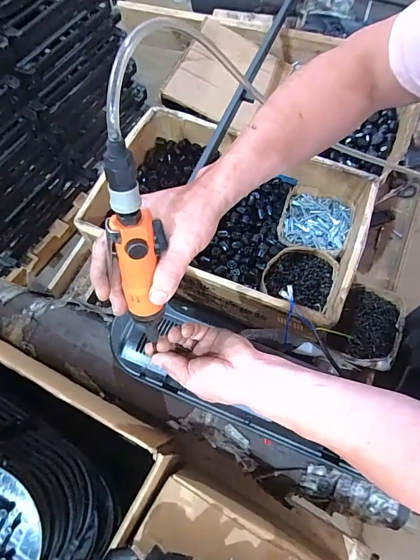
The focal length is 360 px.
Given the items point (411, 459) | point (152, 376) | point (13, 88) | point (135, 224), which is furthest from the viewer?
point (13, 88)

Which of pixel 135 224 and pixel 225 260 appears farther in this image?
pixel 225 260

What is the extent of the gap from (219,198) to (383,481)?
0.33 metres

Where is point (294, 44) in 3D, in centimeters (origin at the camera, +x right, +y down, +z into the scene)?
(21.4, -59.8, 92.2)

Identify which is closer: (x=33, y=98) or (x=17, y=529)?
(x=17, y=529)

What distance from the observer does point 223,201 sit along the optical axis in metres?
0.37

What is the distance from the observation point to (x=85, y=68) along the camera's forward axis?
151.2 cm

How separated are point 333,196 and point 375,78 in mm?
460

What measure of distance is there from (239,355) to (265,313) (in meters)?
0.25

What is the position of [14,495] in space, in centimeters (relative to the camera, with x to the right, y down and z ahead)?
(-19.3, 21.3, 35.9)

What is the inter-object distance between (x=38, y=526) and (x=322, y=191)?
30.41 inches

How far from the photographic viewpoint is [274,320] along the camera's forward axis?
2.237ft

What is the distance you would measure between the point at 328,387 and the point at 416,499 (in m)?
0.12

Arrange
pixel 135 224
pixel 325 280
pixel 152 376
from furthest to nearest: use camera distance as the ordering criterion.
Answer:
pixel 325 280 → pixel 152 376 → pixel 135 224

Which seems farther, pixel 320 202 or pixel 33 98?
pixel 33 98

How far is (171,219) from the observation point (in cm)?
34.8

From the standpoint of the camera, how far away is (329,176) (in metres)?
0.77

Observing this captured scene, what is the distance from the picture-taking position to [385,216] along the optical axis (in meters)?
0.93

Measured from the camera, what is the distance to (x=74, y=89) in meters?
1.55

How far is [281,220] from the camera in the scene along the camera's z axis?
800 mm

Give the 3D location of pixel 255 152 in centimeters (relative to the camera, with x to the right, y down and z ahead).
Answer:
(4.8, -13.2, 37.7)

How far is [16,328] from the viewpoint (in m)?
0.61

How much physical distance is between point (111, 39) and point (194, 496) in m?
1.62
